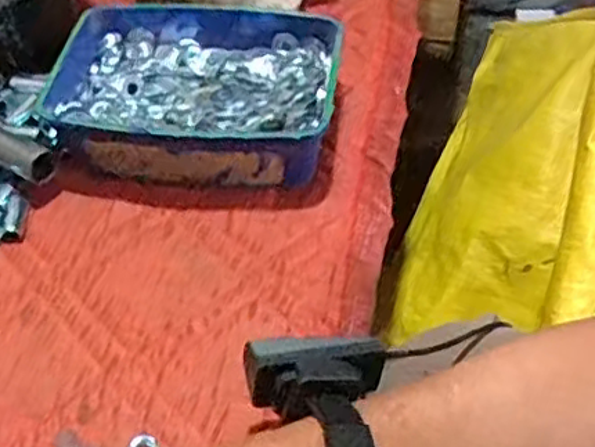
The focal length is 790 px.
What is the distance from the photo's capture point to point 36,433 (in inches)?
18.08

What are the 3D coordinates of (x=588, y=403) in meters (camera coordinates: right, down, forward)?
(0.147, 0.091, 0.393)

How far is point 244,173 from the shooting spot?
56.2 centimetres

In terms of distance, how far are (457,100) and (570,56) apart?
43.8 centimetres

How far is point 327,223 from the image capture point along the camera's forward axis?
553mm

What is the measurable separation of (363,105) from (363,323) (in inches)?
8.08

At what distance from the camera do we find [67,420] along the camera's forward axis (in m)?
0.46

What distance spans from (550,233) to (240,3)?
42.5cm

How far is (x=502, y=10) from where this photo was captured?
122.3 cm

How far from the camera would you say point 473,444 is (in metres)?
0.38

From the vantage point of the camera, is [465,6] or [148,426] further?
[465,6]

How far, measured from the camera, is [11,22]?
63.8 cm

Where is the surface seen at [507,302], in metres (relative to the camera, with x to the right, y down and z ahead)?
(0.234, 0.088, 0.876)

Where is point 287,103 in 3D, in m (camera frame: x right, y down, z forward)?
(-0.007, -0.087, 0.580)

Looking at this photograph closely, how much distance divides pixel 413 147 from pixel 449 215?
1.337 feet

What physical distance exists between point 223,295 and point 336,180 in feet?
0.42

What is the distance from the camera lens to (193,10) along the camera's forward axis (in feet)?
2.07

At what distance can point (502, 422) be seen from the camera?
38.4cm

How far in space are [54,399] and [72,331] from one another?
0.161 feet

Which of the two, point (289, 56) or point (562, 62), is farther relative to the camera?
point (562, 62)

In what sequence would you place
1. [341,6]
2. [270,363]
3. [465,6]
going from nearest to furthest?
[270,363]
[341,6]
[465,6]

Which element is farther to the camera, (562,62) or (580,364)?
(562,62)

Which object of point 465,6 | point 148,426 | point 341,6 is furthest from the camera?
point 465,6
